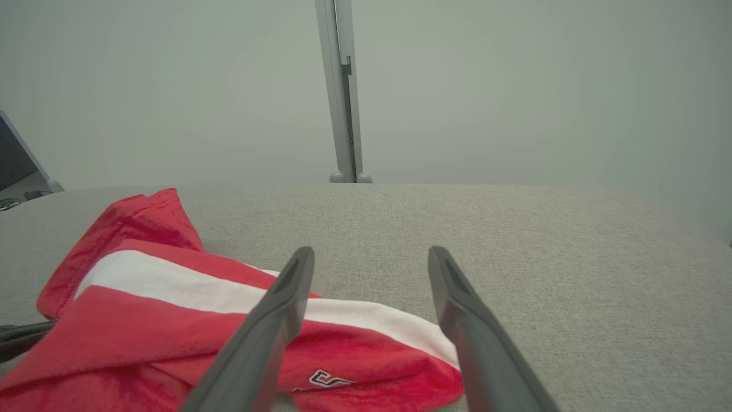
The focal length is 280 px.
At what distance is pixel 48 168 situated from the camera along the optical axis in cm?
87.6

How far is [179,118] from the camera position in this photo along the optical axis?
729 mm

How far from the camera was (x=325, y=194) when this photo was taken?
0.398 meters

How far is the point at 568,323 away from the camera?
0.202 meters

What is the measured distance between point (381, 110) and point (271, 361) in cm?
66.0

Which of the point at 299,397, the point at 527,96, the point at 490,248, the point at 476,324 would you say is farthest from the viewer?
the point at 527,96

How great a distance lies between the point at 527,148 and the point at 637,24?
0.278 metres

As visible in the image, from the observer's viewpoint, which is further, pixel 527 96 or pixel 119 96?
pixel 119 96

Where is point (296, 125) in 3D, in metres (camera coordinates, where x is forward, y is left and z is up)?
(0.703, 0.173, 0.257)

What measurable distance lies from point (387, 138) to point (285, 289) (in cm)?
65.2

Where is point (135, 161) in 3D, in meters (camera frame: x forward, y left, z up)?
(0.823, 0.684, 0.200)

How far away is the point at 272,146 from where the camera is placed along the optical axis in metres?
0.746

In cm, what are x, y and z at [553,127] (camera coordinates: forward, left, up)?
(61.4, -41.3, 22.3)

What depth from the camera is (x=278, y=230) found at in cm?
31.3

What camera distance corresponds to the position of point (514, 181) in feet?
2.302

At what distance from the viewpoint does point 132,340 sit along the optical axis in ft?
0.431

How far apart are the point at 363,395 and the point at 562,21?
69.5cm

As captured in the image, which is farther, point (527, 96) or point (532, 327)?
point (527, 96)

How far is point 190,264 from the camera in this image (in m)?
0.170

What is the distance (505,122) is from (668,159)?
1.258 ft

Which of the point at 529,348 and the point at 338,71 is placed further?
the point at 338,71

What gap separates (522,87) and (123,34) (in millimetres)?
899

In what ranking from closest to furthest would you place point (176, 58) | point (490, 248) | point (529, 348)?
point (529, 348), point (490, 248), point (176, 58)
